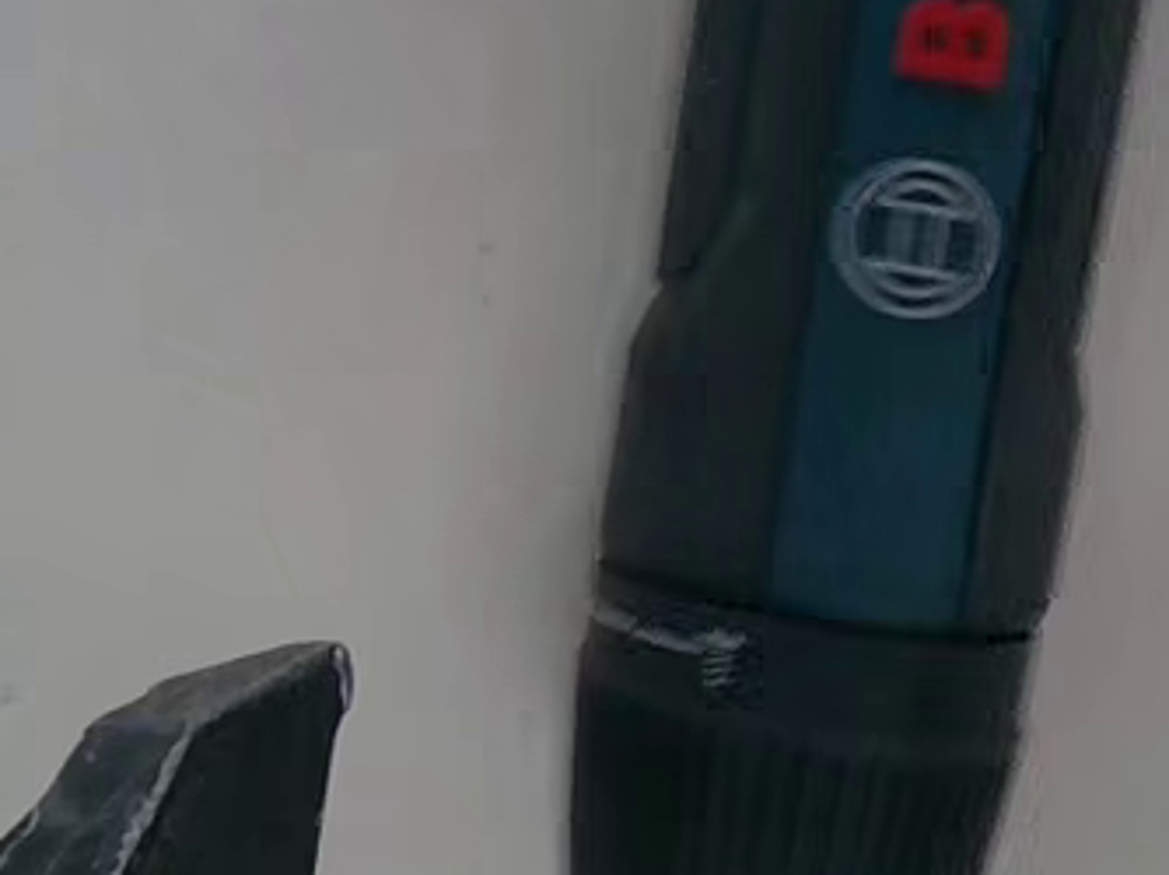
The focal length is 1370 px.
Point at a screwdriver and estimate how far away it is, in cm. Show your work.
Pixel: (852, 404)
Edges: (619, 441), (1063, 518)
Span in the image = √((1063 − 619)² + (518 − 441)²) = 451 px
Physical span ≈ 3.6 cm
Depth = focal length × physical span ÷ span in the image = 1370 × 3.6 ÷ 451 = 10.9 cm
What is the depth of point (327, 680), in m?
0.11
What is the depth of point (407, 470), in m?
0.13
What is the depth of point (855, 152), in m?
0.10
